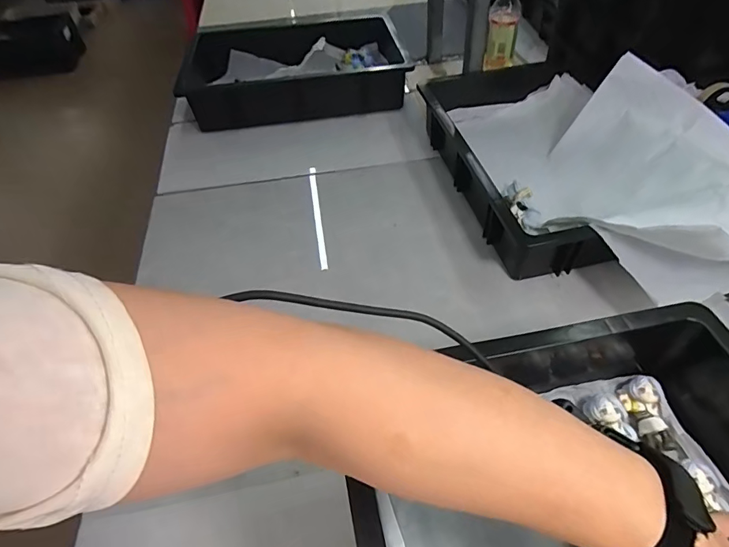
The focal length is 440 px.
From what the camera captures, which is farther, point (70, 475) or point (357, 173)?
point (357, 173)

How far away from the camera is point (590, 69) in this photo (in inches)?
32.70

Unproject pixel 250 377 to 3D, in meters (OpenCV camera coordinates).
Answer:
(-0.040, 0.037, 0.159)

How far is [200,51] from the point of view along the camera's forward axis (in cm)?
102.5

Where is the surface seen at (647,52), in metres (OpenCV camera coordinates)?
(0.481, -0.374, 0.749)

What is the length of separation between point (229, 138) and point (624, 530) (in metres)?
0.87

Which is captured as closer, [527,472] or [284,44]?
[527,472]

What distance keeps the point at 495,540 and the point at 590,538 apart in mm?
138

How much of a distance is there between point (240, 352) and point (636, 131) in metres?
0.76

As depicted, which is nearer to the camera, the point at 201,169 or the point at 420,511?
the point at 420,511

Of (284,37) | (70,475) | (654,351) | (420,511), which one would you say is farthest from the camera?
(284,37)

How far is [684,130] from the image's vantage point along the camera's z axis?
2.112 ft

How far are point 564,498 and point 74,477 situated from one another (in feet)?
0.62

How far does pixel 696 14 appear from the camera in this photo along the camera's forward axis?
2.328ft

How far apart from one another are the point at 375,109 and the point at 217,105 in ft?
1.02

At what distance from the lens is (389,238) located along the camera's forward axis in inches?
26.87

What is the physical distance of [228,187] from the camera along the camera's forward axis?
794 mm

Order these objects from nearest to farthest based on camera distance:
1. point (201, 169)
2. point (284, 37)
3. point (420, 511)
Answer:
point (420, 511)
point (201, 169)
point (284, 37)

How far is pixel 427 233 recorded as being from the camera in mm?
677

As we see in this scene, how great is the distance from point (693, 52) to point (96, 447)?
1.00 m

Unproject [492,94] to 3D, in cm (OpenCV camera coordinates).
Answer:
(24.4, -34.0, 84.8)

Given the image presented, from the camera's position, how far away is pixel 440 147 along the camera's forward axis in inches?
31.97

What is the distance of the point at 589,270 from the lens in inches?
23.78
